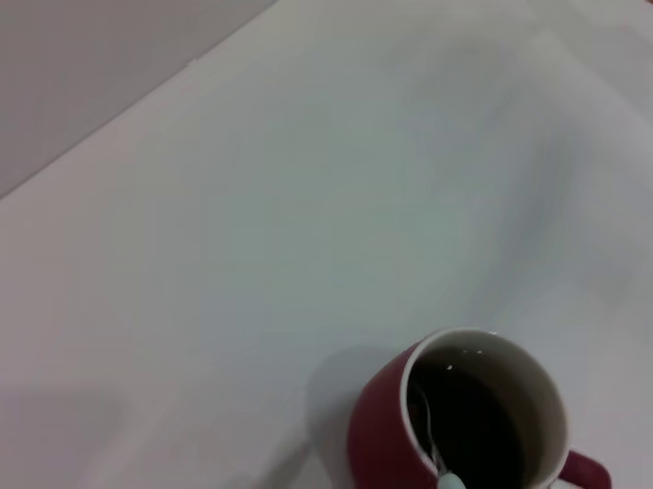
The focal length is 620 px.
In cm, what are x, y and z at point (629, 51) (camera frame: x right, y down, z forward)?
(29.2, -18.6, 59.2)

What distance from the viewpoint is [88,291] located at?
356mm

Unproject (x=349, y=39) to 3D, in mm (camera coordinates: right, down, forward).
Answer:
(25, -174, 520)

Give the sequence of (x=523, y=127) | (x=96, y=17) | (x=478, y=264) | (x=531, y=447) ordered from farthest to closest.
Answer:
1. (x=523, y=127)
2. (x=478, y=264)
3. (x=96, y=17)
4. (x=531, y=447)

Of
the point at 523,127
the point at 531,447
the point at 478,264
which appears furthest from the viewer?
the point at 523,127

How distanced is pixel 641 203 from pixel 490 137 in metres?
0.126

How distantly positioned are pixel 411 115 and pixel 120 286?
25.8cm

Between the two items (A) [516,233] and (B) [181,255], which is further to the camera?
(A) [516,233]

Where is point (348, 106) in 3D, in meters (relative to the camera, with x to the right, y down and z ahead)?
(0.022, -0.108, 0.478)

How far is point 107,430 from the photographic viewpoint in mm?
319

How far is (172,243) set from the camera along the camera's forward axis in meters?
0.383

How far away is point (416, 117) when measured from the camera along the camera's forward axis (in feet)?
1.597

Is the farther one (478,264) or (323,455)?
(478,264)

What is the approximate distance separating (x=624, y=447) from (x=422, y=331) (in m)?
0.135

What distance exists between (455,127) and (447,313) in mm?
167

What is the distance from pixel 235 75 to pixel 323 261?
17.0cm

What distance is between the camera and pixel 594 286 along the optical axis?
0.432 metres

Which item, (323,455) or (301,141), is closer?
(323,455)

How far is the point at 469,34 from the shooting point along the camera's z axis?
1.828 feet

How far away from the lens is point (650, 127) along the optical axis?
21.15 inches

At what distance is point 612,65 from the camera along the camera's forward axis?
0.575 meters

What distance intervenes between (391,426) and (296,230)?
0.558ft

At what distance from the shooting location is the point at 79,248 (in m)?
0.369
